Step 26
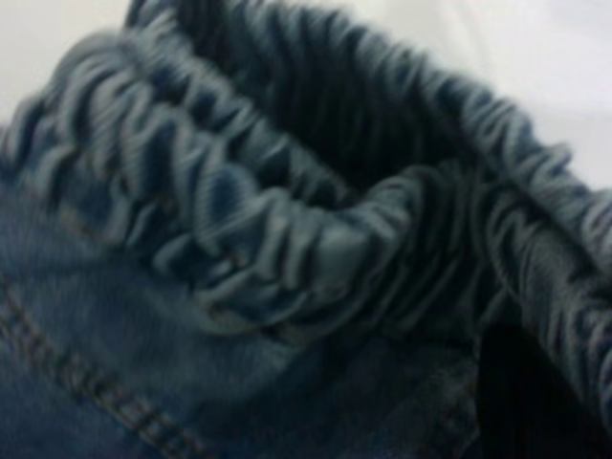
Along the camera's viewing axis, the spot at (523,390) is 10 centimetres out.
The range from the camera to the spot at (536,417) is 9 centimetres.
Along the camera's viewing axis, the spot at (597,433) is 9 centimetres out.
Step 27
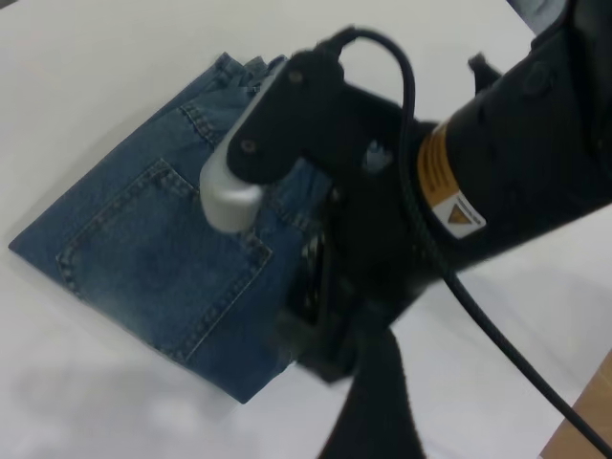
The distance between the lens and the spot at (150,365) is 38 centimetres.
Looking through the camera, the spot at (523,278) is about 50 centimetres away.
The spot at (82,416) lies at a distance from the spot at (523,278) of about 35 centimetres.
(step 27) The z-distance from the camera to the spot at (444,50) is 50 centimetres.
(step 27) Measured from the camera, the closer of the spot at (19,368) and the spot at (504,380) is the spot at (19,368).
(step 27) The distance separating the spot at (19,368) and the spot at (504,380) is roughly 35 centimetres.
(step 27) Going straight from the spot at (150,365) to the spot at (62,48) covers 22 centimetres.
